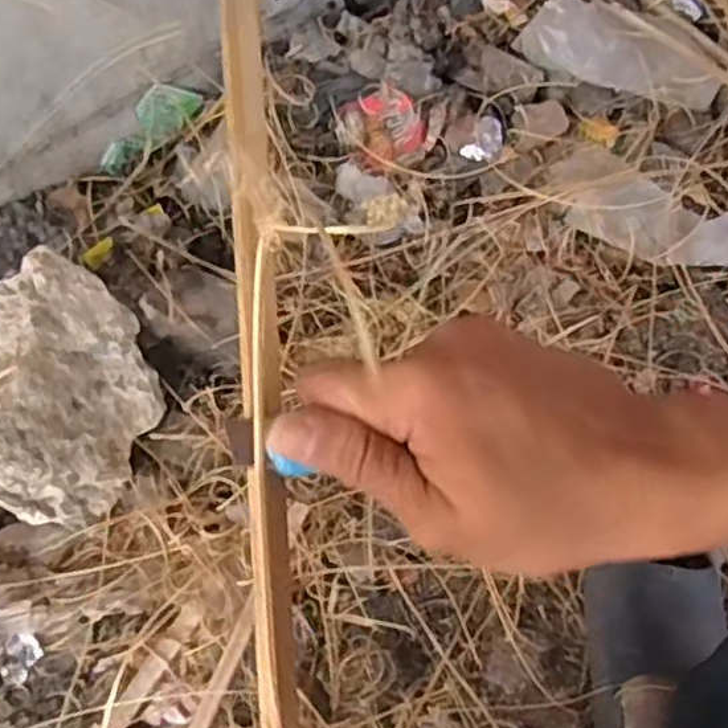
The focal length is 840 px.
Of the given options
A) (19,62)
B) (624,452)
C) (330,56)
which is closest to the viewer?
(624,452)

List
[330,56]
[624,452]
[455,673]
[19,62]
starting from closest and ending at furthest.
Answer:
[624,452] → [455,673] → [19,62] → [330,56]

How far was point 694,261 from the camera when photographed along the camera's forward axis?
0.847 meters

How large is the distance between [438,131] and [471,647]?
0.565 m

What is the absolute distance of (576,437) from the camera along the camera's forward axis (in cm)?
27.2

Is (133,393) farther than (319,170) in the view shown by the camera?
No

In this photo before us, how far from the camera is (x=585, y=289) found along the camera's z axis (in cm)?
86.9

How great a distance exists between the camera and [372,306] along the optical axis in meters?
0.858

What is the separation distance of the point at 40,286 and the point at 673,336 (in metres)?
0.602

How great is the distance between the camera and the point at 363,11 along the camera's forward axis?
3.220 ft

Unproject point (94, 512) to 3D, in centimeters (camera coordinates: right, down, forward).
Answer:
(-24.4, 13.6, 76.8)

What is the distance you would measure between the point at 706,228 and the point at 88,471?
648 mm

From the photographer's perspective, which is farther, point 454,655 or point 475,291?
point 475,291

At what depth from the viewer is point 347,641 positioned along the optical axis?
740mm

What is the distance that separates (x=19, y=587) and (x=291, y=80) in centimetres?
57.2

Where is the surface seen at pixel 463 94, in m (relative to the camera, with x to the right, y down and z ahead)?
(0.111, -0.297, 0.931)

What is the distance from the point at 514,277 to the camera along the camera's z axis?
876mm

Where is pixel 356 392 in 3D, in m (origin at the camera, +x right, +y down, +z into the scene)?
(-0.002, 0.010, 0.282)

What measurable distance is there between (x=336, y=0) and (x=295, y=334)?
1.289 feet

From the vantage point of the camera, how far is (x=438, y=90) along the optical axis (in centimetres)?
95.4

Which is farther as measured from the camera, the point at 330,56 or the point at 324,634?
the point at 330,56

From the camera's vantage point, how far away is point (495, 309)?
0.868m

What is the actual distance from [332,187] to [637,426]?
701 millimetres
